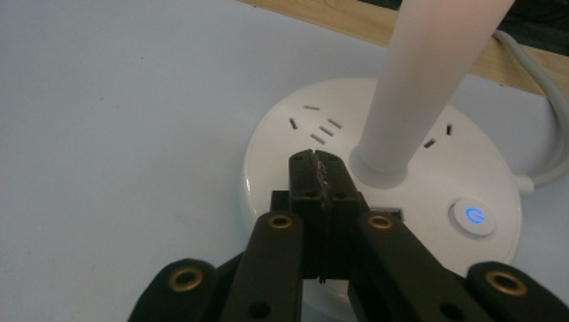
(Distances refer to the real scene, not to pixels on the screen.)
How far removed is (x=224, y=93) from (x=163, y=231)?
0.10 meters

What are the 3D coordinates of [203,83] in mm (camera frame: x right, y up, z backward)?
(-55, 52, -198)

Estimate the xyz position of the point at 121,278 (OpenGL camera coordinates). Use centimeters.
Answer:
(-7.1, -5.1, -12.6)

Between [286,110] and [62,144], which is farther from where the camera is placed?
[62,144]

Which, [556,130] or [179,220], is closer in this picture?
[179,220]

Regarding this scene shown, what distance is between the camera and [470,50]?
6.9 centimetres

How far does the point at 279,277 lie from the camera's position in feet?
0.17

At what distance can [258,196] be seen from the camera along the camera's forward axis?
0.387 ft

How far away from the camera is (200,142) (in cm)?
16.9

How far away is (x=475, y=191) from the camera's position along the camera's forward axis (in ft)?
0.39

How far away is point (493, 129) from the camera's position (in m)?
0.18

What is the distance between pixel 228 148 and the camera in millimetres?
167

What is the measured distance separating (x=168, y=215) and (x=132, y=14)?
196 millimetres

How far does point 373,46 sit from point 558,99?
124 millimetres

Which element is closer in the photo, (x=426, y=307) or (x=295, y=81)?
(x=426, y=307)

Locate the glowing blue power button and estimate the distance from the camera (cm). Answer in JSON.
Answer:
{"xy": [473, 216], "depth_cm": 11.0}

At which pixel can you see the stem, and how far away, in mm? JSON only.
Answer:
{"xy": [420, 86], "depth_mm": 79}

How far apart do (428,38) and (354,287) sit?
64 millimetres

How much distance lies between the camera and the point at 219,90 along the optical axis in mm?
194
